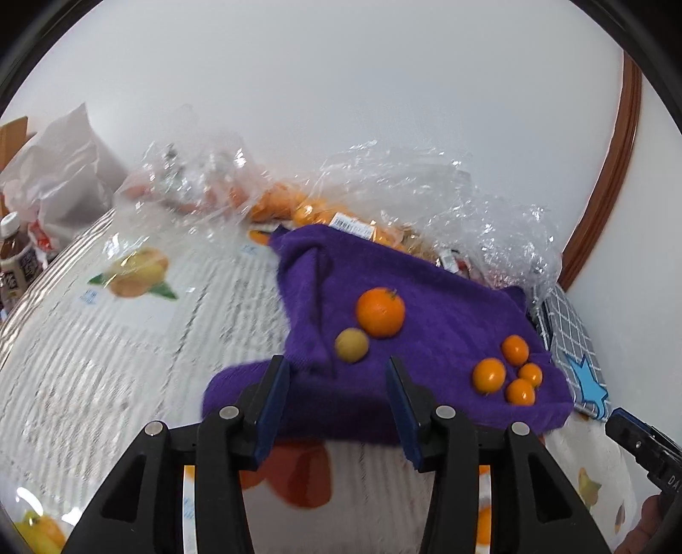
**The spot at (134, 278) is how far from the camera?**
17 centimetres.

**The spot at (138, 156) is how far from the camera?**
32 centimetres.

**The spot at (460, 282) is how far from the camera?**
33 centimetres.

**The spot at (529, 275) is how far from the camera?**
36 centimetres.

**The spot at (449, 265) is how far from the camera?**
36 centimetres.

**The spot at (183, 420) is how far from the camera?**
12 centimetres.

